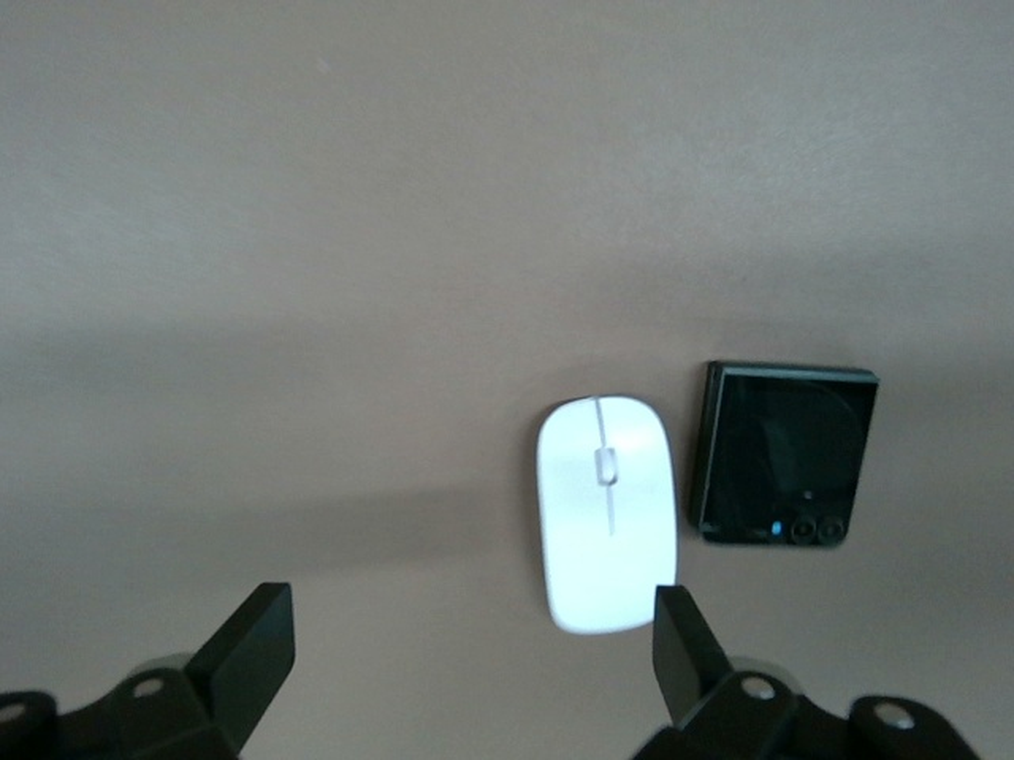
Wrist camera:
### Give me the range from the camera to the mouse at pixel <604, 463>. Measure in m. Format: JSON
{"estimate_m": 0.265}

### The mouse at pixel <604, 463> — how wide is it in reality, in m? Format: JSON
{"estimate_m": 0.060}

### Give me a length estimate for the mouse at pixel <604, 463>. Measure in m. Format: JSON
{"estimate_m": 0.110}

